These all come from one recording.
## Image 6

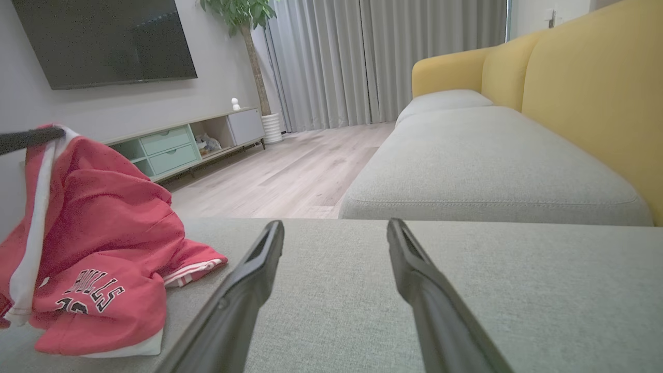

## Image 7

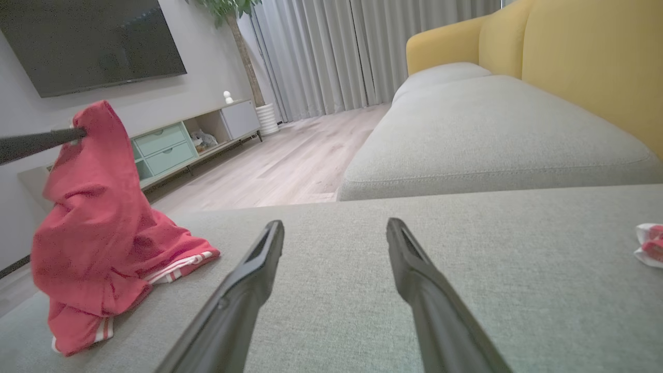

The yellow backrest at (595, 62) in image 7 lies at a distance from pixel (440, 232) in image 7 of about 71.1 centimeters.
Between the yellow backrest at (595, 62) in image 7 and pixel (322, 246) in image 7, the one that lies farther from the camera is the yellow backrest at (595, 62) in image 7.
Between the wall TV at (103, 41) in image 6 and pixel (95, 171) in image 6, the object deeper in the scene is the wall TV at (103, 41) in image 6.
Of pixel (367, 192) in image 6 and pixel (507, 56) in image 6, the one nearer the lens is pixel (367, 192) in image 6.
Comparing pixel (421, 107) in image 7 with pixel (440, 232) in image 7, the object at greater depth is pixel (421, 107) in image 7.
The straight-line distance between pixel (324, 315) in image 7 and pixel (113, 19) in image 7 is 274.8 centimeters.
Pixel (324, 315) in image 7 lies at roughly 18.9 centimeters from the camera.
